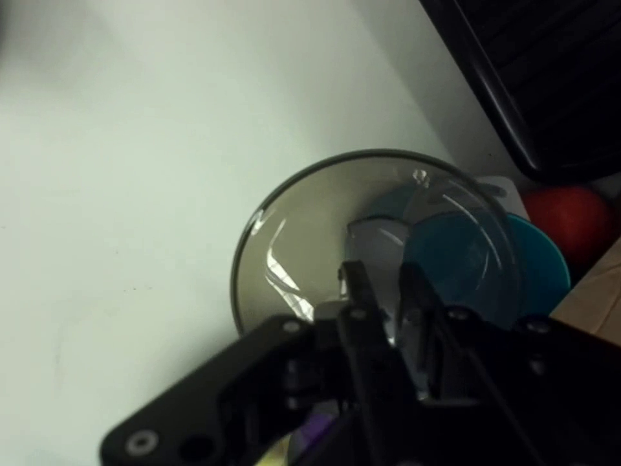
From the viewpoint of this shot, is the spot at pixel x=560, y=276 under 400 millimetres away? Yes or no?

yes

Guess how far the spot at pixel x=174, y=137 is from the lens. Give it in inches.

12 inches

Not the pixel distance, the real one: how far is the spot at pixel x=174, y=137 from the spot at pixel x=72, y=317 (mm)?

158 millimetres

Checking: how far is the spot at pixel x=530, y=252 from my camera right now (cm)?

25 centimetres

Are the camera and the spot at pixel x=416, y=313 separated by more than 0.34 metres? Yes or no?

no

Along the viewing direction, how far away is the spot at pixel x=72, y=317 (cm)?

34 centimetres

